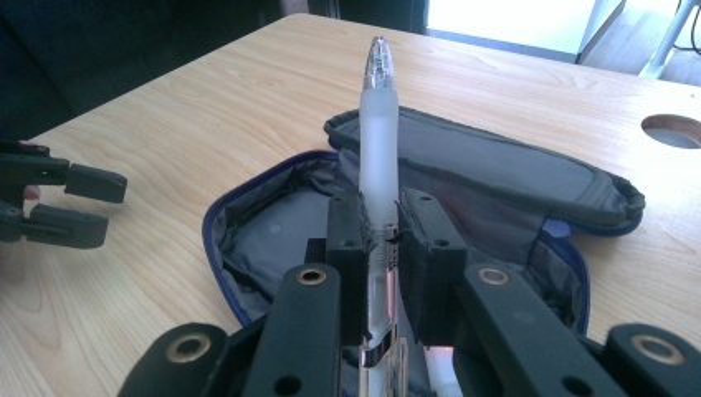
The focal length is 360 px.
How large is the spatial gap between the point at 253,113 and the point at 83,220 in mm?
207

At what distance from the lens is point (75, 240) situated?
23.0 cm

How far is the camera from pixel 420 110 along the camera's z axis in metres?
0.360

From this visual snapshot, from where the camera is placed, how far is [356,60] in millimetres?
457

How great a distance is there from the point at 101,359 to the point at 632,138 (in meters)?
0.420

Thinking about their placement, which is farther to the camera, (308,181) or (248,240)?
(308,181)

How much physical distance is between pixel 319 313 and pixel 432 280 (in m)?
0.027

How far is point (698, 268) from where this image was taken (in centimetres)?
21.1

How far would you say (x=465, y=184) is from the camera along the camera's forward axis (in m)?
0.224

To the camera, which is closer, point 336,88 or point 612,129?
point 612,129

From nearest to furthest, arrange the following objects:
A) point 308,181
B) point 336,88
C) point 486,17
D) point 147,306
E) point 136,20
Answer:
1. point 147,306
2. point 308,181
3. point 336,88
4. point 136,20
5. point 486,17

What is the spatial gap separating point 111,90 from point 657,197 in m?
1.297

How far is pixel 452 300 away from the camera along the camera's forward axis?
76 millimetres

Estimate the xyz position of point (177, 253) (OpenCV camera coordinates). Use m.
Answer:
(-0.127, 0.042, 0.264)

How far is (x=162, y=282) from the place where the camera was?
247 mm

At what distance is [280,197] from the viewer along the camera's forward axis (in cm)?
27.6

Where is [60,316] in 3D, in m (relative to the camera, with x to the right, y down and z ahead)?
(-0.193, 0.079, 0.237)

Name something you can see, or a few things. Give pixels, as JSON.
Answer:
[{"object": "frosted clear pen", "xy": [379, 141]}]
